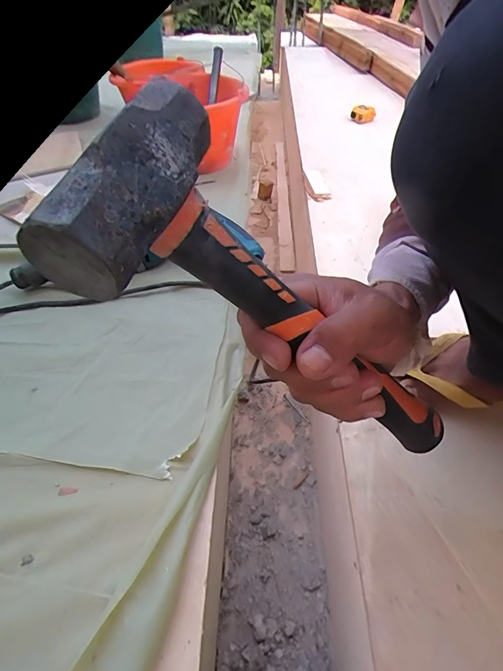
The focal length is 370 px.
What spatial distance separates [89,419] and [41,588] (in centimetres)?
17.5

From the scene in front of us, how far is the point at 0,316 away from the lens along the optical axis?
0.575 metres

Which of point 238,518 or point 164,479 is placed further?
point 238,518

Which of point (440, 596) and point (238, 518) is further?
point (238, 518)

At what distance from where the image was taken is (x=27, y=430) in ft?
1.434

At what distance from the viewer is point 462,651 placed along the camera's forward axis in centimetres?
29.6

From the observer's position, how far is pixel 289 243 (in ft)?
3.845

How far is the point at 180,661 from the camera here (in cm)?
29.3

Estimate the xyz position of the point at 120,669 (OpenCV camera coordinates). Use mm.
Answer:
(-99, 253, 280)

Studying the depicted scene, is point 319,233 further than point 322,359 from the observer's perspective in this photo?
Yes

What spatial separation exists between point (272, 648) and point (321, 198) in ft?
2.635

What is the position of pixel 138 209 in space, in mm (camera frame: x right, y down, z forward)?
(-41, -45, 133)

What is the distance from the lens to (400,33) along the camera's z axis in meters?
2.047

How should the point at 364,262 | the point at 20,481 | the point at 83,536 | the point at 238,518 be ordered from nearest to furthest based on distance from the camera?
the point at 83,536, the point at 20,481, the point at 238,518, the point at 364,262

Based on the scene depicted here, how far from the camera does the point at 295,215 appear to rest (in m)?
1.297

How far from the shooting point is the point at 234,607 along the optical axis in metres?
0.527

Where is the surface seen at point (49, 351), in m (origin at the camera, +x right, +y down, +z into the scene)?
(-0.296, 0.024, 0.541)

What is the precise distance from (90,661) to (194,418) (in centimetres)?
22.5

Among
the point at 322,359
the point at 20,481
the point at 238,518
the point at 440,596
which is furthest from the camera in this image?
the point at 238,518

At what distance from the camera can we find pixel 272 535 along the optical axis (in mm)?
588

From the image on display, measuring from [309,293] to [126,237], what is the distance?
0.117m

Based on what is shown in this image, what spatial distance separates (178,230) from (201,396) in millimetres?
335

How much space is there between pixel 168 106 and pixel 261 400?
0.662m
